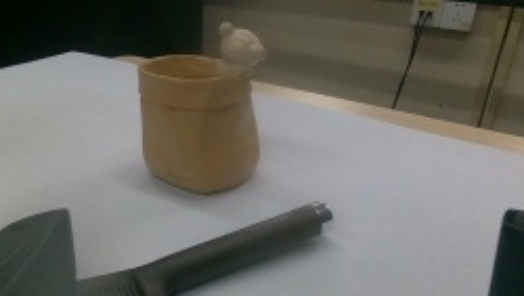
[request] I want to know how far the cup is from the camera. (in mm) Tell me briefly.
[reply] Around 283 millimetres.
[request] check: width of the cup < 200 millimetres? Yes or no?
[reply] Yes
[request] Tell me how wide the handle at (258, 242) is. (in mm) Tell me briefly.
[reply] Probably around 17 millimetres.
